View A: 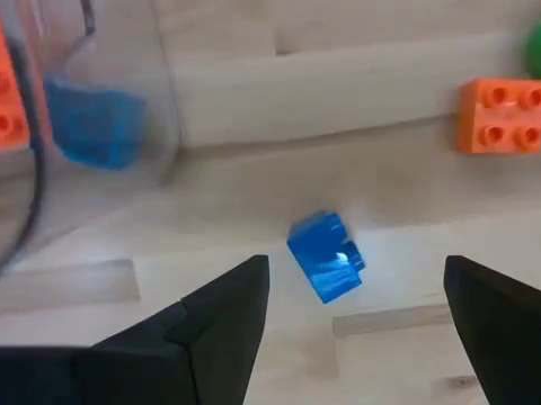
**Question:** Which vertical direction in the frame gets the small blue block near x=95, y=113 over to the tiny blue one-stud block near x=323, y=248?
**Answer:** Down

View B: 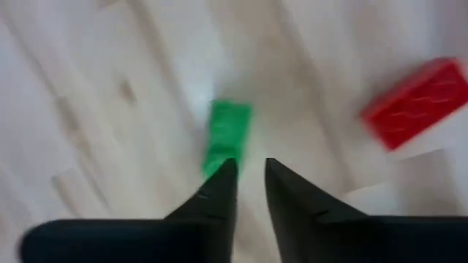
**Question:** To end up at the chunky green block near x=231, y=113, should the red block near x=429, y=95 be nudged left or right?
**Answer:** Left

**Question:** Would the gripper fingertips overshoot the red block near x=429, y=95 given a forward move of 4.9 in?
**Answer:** Yes

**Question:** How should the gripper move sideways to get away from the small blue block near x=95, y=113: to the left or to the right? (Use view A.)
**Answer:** Right

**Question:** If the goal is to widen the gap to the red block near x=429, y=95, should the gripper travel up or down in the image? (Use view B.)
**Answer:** Down

